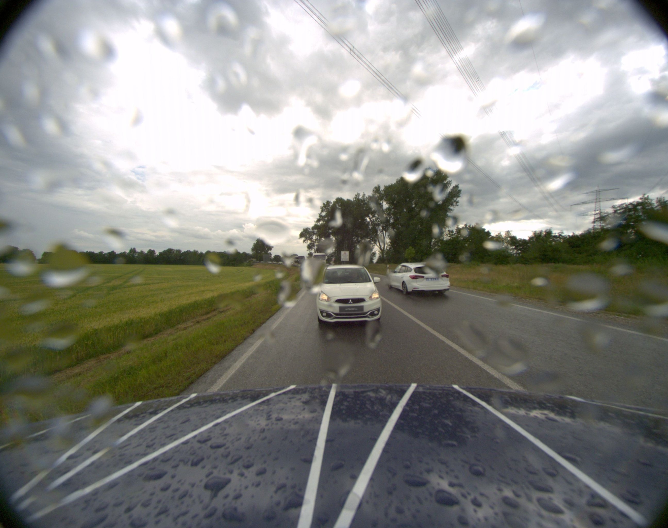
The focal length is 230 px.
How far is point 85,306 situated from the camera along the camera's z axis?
39.7 feet

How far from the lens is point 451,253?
6018 centimetres

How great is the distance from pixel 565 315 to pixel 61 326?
1573cm

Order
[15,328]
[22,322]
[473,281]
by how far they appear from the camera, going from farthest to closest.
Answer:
[473,281] > [22,322] > [15,328]

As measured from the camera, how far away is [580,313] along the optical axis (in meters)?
6.78

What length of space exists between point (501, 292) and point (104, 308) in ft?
63.0

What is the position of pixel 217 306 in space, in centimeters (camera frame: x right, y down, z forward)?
(-631, 213, 1258)

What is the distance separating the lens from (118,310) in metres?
10.5

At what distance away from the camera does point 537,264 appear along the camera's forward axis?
3208 centimetres

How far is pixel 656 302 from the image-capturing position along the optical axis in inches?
308

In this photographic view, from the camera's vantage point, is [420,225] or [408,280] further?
[420,225]

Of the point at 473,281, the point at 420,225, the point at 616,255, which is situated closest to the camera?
the point at 473,281

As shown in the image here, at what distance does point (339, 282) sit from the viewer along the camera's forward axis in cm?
884

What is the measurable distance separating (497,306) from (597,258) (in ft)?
123

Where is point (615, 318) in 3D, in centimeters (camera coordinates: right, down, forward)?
(784, 145, 657)

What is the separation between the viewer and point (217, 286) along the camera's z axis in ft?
73.4

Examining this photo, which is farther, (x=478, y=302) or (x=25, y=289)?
(x=25, y=289)

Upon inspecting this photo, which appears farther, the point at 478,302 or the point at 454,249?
the point at 454,249

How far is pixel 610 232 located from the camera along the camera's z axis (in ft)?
108

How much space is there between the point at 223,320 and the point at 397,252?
75929 millimetres

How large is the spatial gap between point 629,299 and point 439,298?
6699mm

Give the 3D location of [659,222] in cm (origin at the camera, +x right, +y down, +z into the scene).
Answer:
(4228, -571, 3059)

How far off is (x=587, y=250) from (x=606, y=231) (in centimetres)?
342
